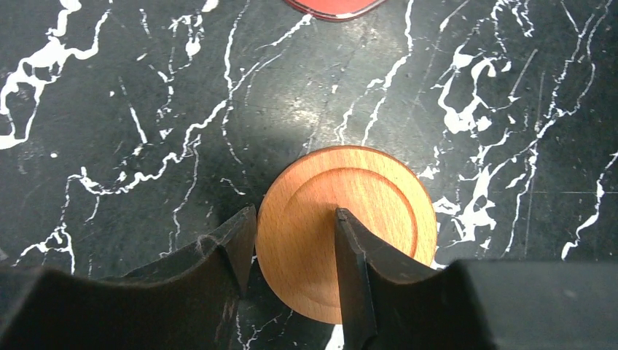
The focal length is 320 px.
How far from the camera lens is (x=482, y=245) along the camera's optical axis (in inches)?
6.61

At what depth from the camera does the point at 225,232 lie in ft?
0.355

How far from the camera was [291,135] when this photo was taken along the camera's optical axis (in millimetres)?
154

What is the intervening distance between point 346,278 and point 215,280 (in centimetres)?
4.1

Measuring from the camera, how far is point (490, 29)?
0.157 meters

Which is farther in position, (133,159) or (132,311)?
(133,159)

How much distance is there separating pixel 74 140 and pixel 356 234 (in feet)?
0.449

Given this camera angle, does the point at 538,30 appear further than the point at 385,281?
Yes

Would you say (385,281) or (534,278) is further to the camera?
(385,281)

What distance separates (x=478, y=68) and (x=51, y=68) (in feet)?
0.668

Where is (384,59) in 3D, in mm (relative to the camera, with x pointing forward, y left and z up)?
(154, -37, 58)

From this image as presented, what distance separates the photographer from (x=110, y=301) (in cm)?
4.4

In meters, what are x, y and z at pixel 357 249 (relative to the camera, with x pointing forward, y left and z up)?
(0.092, -0.014, -0.021)

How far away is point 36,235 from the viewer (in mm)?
149

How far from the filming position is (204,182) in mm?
153

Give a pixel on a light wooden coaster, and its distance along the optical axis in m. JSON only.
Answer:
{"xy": [372, 211], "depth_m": 0.155}

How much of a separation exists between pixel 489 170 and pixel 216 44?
5.94 inches

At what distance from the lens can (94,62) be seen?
14.3 cm
